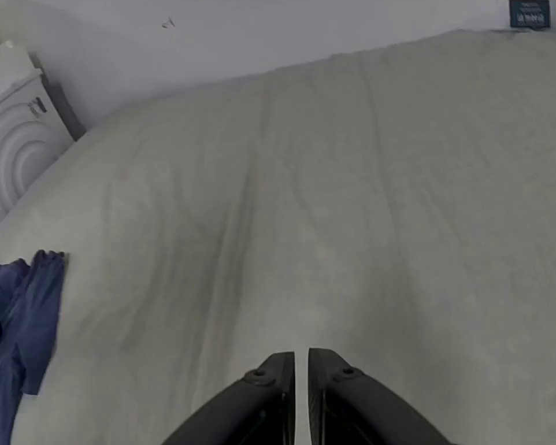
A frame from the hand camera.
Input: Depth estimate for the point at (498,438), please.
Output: Roughly 18.0 centimetres.
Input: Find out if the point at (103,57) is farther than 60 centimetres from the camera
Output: Yes.
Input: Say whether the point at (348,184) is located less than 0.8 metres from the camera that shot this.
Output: Yes.
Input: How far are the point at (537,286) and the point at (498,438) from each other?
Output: About 15.3 centimetres.
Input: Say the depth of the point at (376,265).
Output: Close to 33.4 centimetres.
